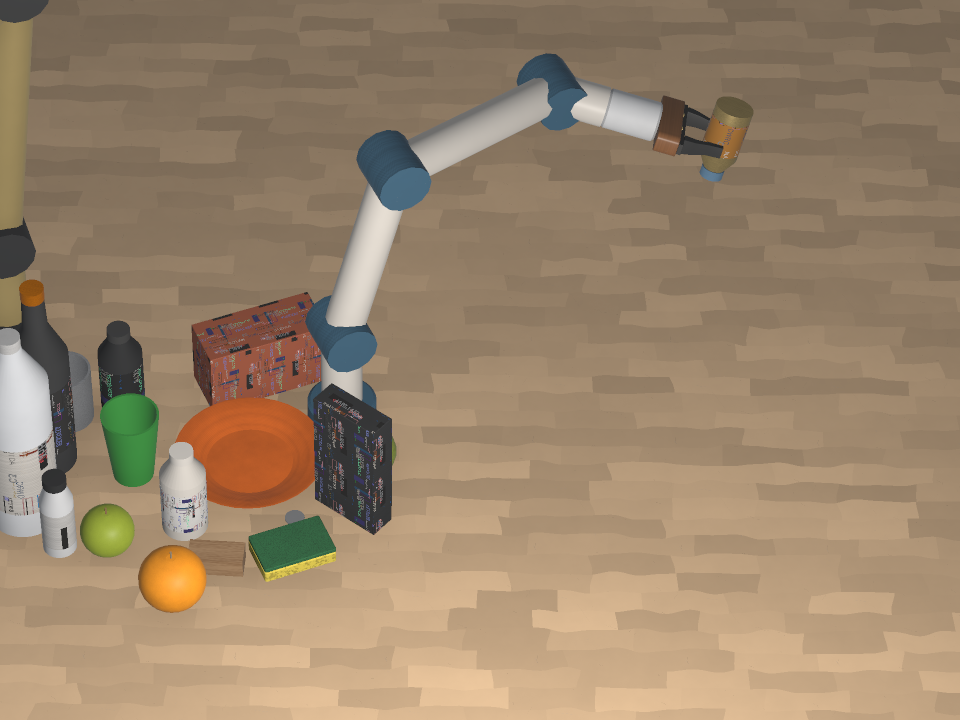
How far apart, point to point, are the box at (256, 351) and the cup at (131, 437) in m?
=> 0.22 m.
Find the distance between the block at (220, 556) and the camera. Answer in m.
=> 4.62 m.
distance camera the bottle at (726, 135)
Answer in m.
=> 4.74 m.
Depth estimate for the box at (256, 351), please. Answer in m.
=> 4.78 m.
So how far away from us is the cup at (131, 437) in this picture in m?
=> 4.65 m.
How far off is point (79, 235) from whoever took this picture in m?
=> 5.05 m.
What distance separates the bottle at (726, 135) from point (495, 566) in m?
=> 0.62 m.
